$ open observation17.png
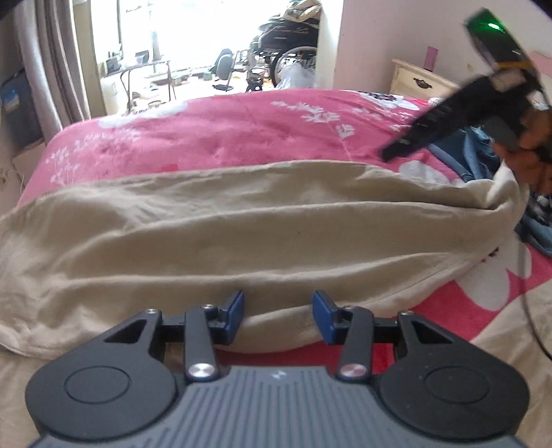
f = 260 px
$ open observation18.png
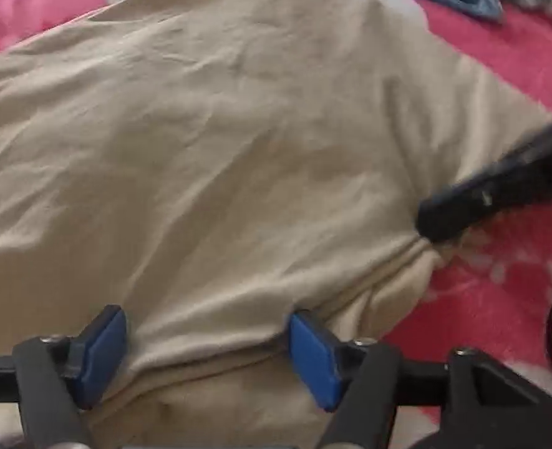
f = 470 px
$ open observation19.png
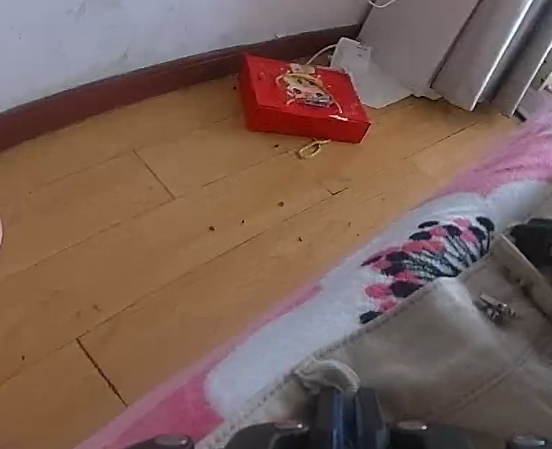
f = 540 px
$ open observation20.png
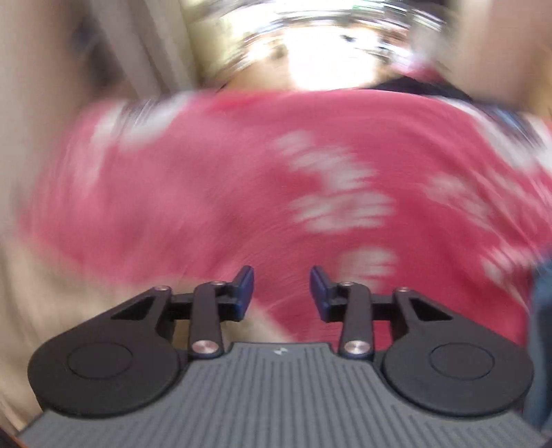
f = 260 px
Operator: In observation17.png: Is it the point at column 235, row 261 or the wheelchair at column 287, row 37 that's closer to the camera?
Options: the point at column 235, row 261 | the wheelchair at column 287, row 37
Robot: the point at column 235, row 261
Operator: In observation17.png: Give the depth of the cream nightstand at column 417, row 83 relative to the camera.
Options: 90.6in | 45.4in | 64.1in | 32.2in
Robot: 45.4in
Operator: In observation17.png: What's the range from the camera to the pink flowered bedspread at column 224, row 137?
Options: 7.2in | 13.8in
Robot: 13.8in
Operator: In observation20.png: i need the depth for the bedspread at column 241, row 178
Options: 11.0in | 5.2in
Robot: 11.0in
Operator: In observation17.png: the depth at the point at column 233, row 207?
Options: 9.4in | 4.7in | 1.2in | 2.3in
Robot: 9.4in
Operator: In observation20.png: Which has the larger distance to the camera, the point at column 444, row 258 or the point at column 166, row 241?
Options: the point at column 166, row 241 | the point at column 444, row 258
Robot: the point at column 166, row 241
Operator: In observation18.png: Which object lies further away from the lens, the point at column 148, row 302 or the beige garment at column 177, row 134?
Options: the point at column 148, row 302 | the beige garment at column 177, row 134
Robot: the beige garment at column 177, row 134
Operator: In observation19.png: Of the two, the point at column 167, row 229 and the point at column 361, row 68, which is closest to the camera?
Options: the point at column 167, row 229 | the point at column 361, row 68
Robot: the point at column 167, row 229
